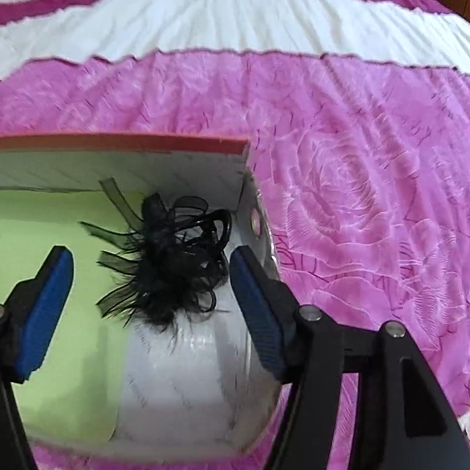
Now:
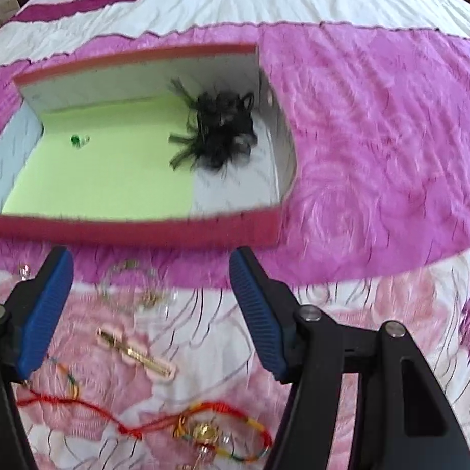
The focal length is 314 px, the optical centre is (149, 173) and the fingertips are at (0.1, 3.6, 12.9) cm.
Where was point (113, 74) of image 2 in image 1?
[26, 158]
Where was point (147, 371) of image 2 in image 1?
out of view
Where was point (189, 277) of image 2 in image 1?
out of view
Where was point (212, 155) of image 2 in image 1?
[158, 302]
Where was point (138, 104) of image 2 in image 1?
[60, 196]
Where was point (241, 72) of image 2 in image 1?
[214, 173]
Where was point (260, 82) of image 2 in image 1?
[243, 190]
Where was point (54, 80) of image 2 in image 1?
out of view
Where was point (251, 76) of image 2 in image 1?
[229, 179]
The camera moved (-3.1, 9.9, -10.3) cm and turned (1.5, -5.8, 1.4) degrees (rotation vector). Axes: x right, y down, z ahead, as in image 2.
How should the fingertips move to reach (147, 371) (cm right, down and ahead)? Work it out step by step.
In image 1: out of view, so can't triangulate
Estimated depth ≈ 17.9 cm
Right of the camera ≈ -0.1 cm
Down from the camera ≈ 13.2 cm
Offset = (right, down, depth) - fingertips = (-0.1, 13.2, 17.9) - (0.1, 3.6, 12.9) = (-0.2, 9.6, 5.0) cm
Between the fingers? no
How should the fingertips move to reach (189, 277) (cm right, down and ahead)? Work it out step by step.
In image 1: out of view, so can't triangulate
Estimated depth ≈ 21.8 cm
Right of the camera ≈ 2.9 cm
Down from the camera ≈ 7.5 cm
Offset = (right, down, depth) - fingertips = (2.9, 7.5, 21.8) - (0.1, 3.6, 12.9) = (2.8, 3.9, 8.9) cm
Between the fingers? no
